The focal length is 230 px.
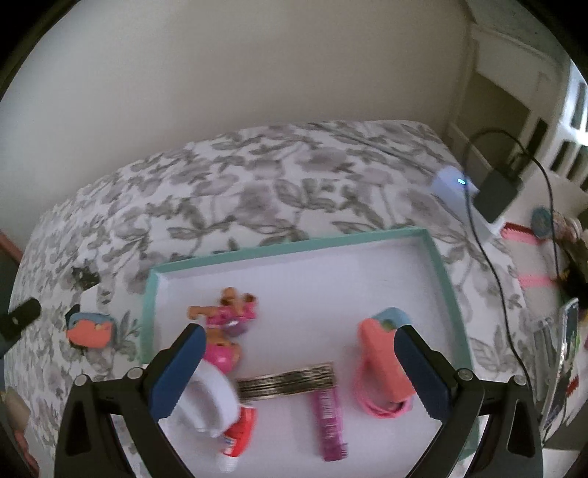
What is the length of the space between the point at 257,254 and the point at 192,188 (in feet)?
0.588

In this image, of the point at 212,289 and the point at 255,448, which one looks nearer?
the point at 255,448

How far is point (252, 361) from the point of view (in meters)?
0.182

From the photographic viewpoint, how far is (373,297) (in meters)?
0.202

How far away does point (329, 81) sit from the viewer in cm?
32.5

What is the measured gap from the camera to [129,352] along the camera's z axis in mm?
190

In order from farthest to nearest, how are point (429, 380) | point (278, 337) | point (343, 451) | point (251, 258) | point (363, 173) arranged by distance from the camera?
point (363, 173), point (251, 258), point (278, 337), point (343, 451), point (429, 380)

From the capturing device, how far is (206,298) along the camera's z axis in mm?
214

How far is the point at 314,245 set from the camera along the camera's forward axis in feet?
0.685

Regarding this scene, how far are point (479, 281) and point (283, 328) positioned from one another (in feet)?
0.738

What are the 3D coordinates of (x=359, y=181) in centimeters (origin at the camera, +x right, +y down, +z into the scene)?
(7.9, -10.1, 27.4)

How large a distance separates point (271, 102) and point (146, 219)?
30.8 centimetres

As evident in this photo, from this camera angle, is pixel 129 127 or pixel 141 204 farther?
pixel 129 127

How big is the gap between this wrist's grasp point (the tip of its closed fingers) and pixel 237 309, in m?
0.075

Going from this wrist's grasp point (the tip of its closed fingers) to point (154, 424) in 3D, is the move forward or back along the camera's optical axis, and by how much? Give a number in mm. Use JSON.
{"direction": "back", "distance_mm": 87}

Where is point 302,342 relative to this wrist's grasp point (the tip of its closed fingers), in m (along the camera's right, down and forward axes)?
(0.003, 0.036, 0.059)

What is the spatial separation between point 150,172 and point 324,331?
0.411m

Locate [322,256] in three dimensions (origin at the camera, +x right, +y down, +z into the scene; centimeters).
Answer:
(2.4, -0.3, 22.3)

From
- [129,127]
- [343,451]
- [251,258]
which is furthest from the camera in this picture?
[129,127]

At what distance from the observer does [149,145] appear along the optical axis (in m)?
0.381

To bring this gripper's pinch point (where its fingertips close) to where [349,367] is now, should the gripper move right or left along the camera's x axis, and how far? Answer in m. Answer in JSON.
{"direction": "right", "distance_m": 0.042}

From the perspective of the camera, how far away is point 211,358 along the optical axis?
0.151 meters

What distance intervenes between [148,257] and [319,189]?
23.5cm

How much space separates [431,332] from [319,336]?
0.351 ft

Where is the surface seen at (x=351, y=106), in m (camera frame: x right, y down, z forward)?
(0.108, -0.306, 0.370)

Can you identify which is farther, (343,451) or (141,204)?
(141,204)

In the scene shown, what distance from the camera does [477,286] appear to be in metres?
0.196
